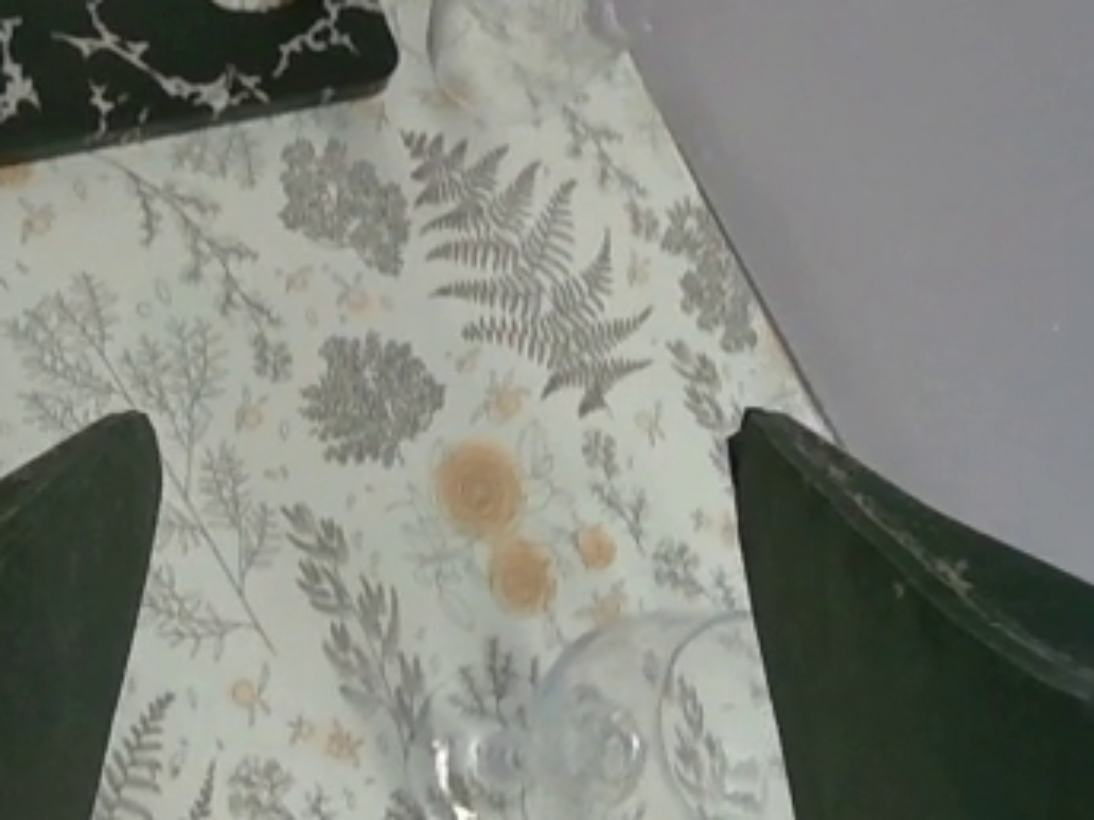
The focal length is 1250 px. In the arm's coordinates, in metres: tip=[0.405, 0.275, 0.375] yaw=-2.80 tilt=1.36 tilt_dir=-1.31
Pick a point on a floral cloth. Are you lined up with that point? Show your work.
Floral cloth: at (443, 363)
Where the gripper would land if lowered vertically: (106, 756)
Offset right in the image ≈ 0.122 m
Offset up in the image ≈ 0.168 m
Image right, in the arm's axes = (cos(yaw), sin(yaw)) = (cos(-2.80), sin(-2.80)) = (-0.942, -0.335)
Image up, in the arm's axes = (-sin(yaw), cos(yaw)) = (0.335, -0.942)
Move = offset right × image right + offset up × image up = 0.122 × (-0.942, -0.335) + 0.168 × (0.335, -0.942) = (-0.059, -0.199) m
New position = tip + move = (0.405, 0.275) + (-0.059, -0.199) = (0.346, 0.076) m
Distance to move = √((-0.059)² + (-0.199)²) = 0.208 m
Lined up (within 0.02 m)? 0.208 ≥ 0.02, so no
